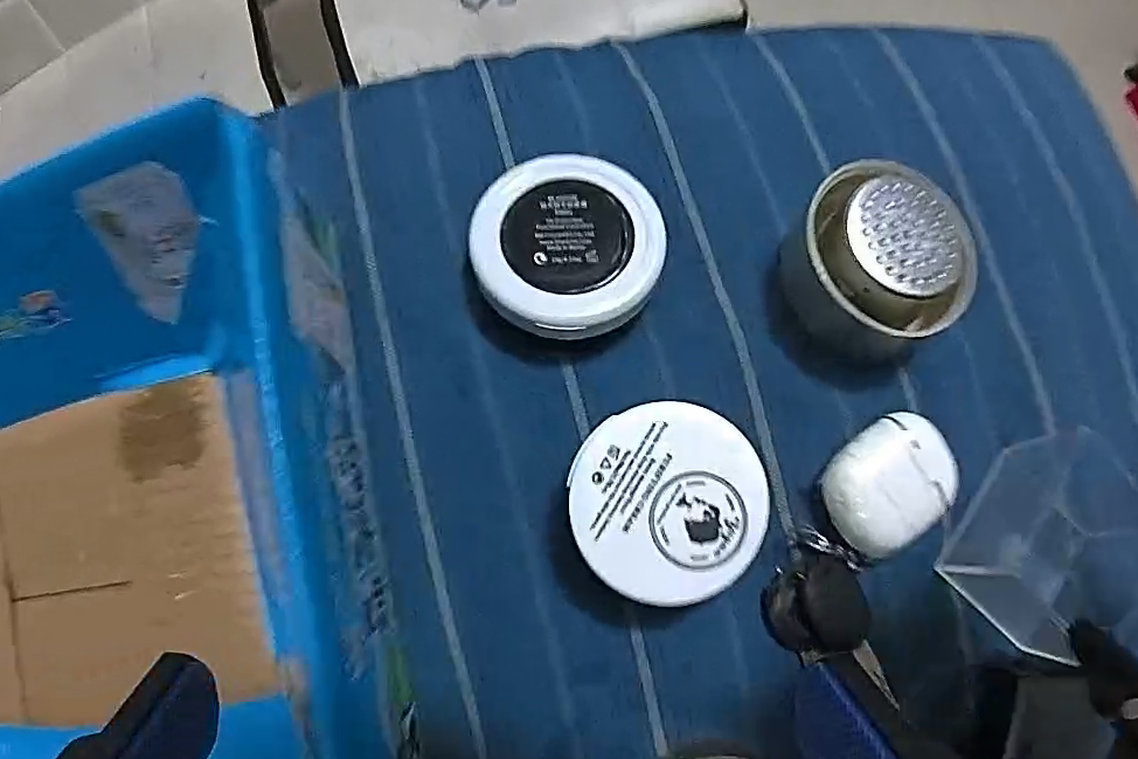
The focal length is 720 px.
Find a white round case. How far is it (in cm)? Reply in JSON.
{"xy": [668, 501], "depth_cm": 22.2}
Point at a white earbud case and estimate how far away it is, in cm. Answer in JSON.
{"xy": [889, 482], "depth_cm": 22.8}
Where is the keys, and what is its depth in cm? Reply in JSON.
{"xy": [820, 605], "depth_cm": 23.8}
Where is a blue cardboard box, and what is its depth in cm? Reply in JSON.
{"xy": [311, 542], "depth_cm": 16.6}
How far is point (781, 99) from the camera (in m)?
0.271
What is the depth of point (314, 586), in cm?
16.2
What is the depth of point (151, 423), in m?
0.276
